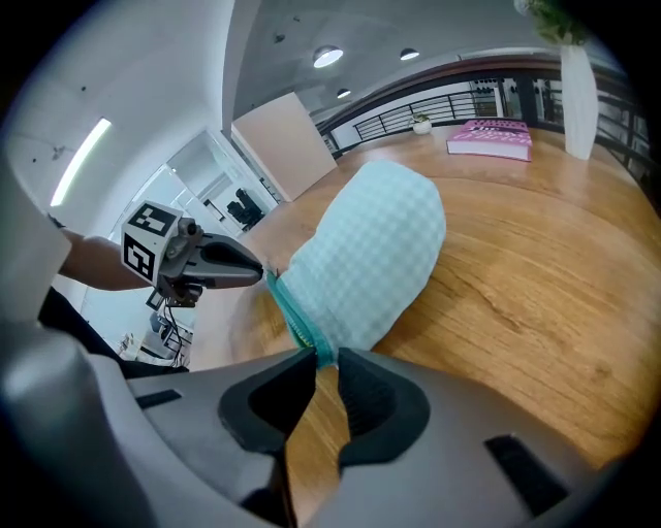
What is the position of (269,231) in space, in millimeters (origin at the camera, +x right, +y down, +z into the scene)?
(-174, -107, 420)

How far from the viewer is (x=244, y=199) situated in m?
3.41

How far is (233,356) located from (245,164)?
313.9 centimetres

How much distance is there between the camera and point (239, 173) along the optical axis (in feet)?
7.89

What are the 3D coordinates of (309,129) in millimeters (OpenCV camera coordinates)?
(-72, -485, 431)

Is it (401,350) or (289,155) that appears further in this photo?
(289,155)

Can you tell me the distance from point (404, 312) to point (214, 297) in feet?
1.37

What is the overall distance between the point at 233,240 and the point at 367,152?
22.38 inches

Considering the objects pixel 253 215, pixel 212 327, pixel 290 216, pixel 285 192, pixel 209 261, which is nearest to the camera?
pixel 209 261

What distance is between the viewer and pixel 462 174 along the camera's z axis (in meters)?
0.17

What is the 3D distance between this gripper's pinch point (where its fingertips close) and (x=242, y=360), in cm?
12.4

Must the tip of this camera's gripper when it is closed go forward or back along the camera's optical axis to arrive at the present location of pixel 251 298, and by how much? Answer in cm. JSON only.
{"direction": "forward", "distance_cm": 12.7}

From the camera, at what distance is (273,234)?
379 millimetres

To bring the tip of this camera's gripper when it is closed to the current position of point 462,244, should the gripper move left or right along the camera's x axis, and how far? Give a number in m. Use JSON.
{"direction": "right", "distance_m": 0.126}

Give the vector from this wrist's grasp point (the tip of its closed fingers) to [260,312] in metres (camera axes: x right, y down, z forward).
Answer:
(-0.087, 0.007, 0.091)

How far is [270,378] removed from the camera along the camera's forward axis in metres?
0.06

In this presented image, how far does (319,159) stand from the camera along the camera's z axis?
0.50m

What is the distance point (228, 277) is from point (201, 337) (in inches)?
7.44

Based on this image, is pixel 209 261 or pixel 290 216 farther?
pixel 290 216

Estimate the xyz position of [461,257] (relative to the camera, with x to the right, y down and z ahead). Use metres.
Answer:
(0.111, -0.010, 0.110)

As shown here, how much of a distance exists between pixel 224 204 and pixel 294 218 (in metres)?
5.37

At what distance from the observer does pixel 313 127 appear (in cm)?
43.4

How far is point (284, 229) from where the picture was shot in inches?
14.10

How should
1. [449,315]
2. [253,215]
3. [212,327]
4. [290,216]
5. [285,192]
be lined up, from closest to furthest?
[449,315] < [212,327] < [290,216] < [285,192] < [253,215]

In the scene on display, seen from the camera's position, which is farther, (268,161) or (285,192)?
(285,192)

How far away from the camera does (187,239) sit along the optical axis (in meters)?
0.17

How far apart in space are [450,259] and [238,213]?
5129mm
